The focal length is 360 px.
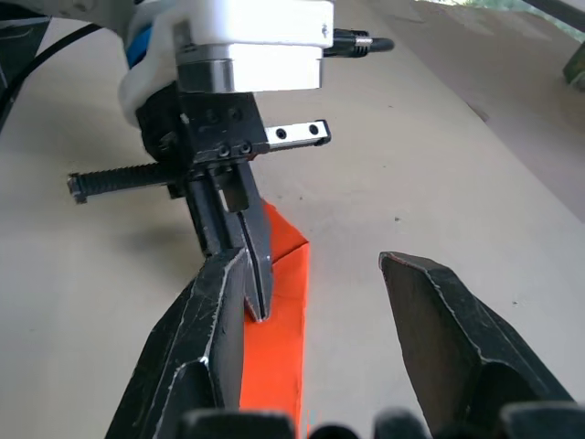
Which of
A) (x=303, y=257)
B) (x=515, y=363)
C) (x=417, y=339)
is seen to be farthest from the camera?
(x=303, y=257)

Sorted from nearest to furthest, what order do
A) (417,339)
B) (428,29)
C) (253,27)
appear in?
(417,339)
(253,27)
(428,29)

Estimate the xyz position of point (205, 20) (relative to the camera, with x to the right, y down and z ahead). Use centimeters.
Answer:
(-2.5, -5.5, 9.9)

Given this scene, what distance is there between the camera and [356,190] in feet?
0.826

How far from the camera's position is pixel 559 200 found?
28.9 cm

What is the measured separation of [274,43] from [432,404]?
0.340ft

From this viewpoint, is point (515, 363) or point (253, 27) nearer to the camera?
point (515, 363)

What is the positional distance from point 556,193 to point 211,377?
13.11 inches

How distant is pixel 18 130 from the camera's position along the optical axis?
21.4 centimetres

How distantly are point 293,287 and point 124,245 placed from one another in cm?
9.0

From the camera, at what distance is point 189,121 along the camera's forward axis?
0.461ft

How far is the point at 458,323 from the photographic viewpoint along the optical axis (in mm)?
66

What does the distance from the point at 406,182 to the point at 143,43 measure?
0.193 m

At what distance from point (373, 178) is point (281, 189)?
7.2cm

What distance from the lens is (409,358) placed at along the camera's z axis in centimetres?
8.6

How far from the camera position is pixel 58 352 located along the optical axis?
0.146 meters

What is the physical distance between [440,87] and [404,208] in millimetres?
203

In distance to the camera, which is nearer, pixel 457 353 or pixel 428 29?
pixel 457 353

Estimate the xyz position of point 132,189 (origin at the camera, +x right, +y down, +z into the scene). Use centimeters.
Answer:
(-7.2, -1.2, 16.0)

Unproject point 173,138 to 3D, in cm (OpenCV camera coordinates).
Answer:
(-5.0, -3.3, 14.9)

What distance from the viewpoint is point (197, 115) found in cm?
14.2

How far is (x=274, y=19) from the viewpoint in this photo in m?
0.106
